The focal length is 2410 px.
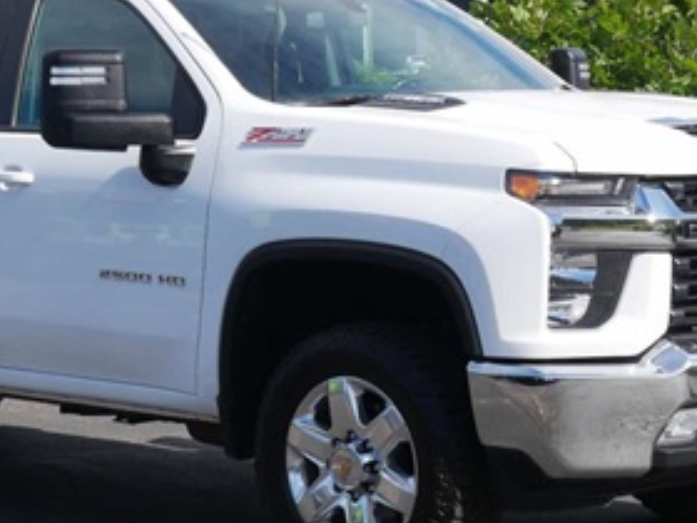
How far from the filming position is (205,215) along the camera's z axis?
8.00 m

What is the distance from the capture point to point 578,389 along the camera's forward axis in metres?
7.17

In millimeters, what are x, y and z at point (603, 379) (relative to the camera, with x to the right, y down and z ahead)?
(750, 348, 7177)

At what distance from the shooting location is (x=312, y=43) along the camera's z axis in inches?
333

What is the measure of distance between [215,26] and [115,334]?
1.14m

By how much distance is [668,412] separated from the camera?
7242 millimetres

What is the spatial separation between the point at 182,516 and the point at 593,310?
8.44ft

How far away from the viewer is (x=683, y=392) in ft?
23.8

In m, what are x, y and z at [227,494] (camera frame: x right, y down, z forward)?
(-0.49, 0.94, 9.77)

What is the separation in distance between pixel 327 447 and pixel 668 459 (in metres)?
1.11

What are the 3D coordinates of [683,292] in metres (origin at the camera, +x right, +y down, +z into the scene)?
(1.01, 0.09, 7.37)

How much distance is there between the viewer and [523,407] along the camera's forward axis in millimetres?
7203

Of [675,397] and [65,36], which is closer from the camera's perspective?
[675,397]

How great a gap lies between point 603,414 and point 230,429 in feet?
4.84

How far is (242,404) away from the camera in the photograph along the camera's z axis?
26.7 feet

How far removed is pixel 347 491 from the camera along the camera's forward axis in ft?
25.2

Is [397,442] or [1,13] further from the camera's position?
[1,13]

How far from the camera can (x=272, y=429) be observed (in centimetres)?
784

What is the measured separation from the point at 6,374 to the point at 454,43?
6.78 feet

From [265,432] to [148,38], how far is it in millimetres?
1526

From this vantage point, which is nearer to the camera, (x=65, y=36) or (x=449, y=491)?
(x=449, y=491)
